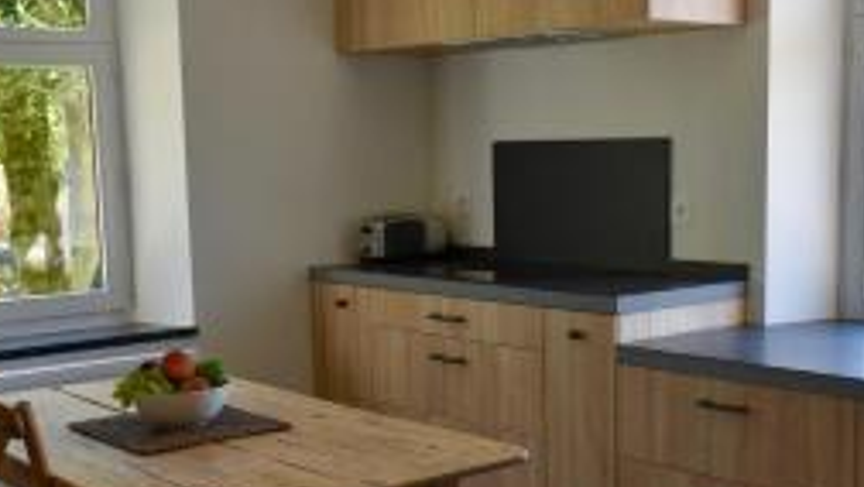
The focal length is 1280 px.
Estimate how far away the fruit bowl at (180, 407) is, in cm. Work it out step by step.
Opposite edges: (133, 411), (226, 398)
True size: about 19.6 cm
Size in pixels = sqrt((226 - 133)^2 + (411 - 398)^2) = 94 px
Distance = focal length * true size / size in pixels = 1280 * 19.6 / 94 = 266.9 cm
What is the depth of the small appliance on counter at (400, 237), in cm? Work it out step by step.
Opposite edges: (356, 236), (446, 236)
True size: about 34.5 cm
Size in pixels = 446 - 356 = 90 px
Distance = focal length * true size / size in pixels = 1280 * 34.5 / 90 = 490.7 cm
